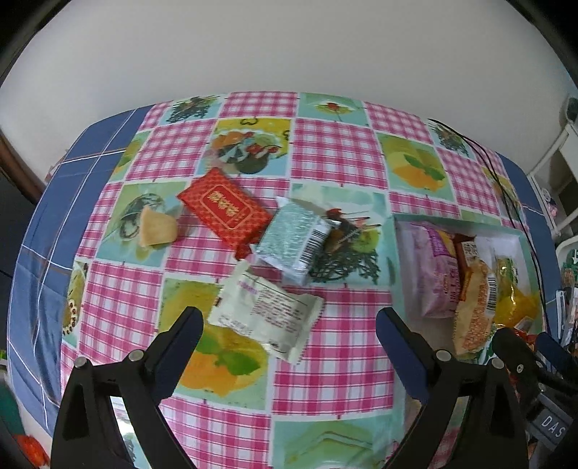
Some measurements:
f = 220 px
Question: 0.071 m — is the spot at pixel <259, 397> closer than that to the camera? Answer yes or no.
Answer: no

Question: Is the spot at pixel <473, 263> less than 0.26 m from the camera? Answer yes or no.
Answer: yes

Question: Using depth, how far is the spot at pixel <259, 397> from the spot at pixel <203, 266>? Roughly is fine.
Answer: 0.14 m

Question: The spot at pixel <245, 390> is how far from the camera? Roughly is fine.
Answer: 0.17 m

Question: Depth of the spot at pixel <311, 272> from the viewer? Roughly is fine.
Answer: 0.21 m

